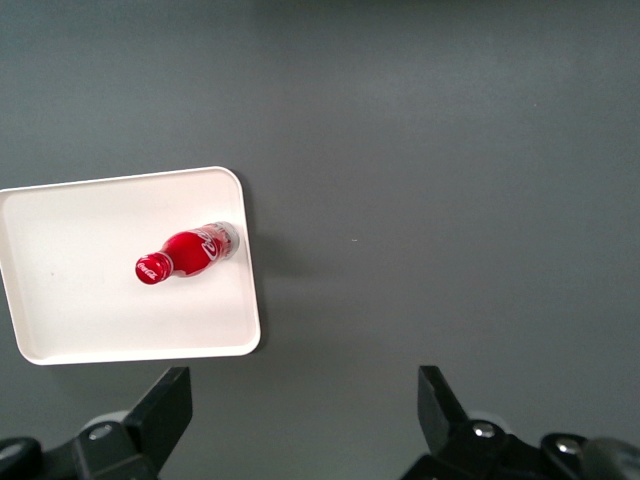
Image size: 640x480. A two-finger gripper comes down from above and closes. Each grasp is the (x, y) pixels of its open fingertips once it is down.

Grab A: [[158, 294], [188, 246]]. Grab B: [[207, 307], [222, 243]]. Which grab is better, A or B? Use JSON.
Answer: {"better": "A", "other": "misses"}

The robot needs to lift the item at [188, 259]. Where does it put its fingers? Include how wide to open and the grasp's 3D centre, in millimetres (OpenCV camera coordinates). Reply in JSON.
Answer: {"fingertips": [[146, 229], [196, 285]], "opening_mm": 77, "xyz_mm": [-159, 18, 398]}

